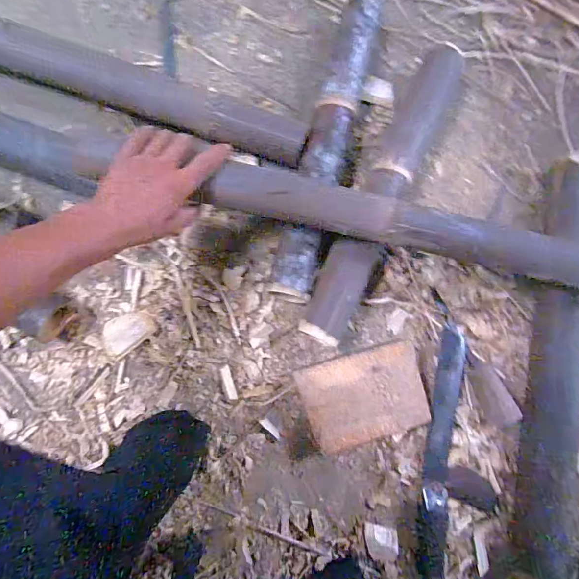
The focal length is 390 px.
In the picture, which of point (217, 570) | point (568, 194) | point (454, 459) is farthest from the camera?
point (568, 194)

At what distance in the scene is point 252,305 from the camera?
0.56 m

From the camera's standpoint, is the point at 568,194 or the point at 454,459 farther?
the point at 568,194

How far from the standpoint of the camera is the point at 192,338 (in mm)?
544

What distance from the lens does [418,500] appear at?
53.8cm

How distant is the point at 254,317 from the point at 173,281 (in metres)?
0.13

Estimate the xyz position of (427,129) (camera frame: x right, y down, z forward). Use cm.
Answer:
(20.9, -24.5, 59.5)

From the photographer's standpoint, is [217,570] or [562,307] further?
[562,307]

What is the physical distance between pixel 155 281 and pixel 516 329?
0.54 meters

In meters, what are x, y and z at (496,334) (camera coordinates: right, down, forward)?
(0.308, 0.066, 0.588)

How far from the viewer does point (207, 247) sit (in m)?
0.56

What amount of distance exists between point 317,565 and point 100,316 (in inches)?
17.36

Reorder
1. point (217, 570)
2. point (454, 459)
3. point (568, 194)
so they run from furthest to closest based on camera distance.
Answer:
point (568, 194) → point (454, 459) → point (217, 570)

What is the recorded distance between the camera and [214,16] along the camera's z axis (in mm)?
614

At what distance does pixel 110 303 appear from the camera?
0.54 metres

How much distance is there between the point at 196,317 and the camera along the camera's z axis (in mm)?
550

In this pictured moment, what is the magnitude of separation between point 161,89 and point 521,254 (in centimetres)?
60.5

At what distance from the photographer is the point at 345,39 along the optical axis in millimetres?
572

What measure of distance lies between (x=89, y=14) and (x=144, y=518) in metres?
0.72

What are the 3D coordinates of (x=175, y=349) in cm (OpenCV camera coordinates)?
(-15.9, 8.1, 53.7)

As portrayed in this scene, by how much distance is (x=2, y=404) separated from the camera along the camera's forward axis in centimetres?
50.1

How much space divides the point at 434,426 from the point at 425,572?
18.7cm
